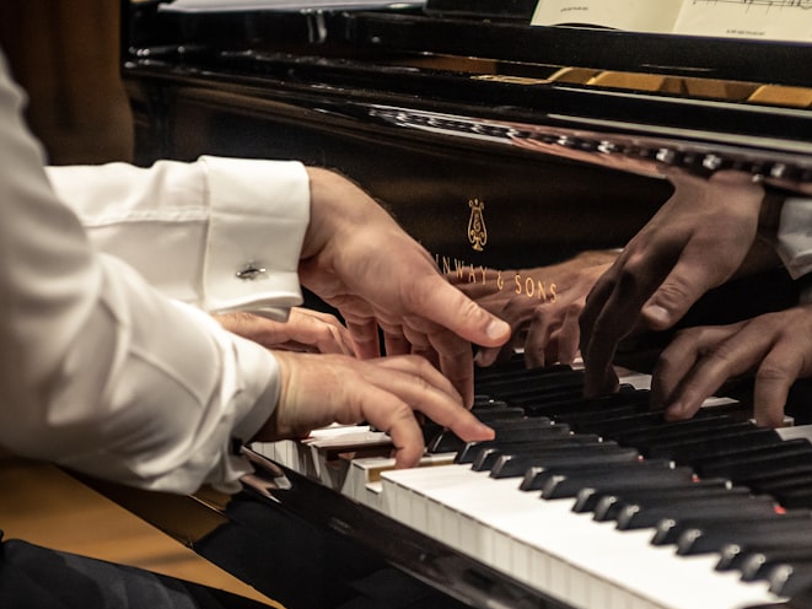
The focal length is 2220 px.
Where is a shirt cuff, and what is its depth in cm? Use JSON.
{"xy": [254, 235], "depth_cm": 141.4}
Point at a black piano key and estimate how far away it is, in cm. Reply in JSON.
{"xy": [789, 546], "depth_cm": 107.0}
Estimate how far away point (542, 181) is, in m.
1.291
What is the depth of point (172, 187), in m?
1.422
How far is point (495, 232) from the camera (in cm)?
133.2
